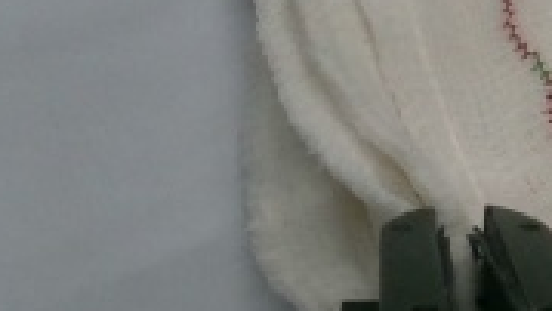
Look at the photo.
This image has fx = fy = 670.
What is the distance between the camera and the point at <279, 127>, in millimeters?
116 mm.
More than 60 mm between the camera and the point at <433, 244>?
Yes.
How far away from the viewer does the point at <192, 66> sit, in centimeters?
14.6 cm.
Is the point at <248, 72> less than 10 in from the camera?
Yes.
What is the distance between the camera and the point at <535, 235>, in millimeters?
86 mm.
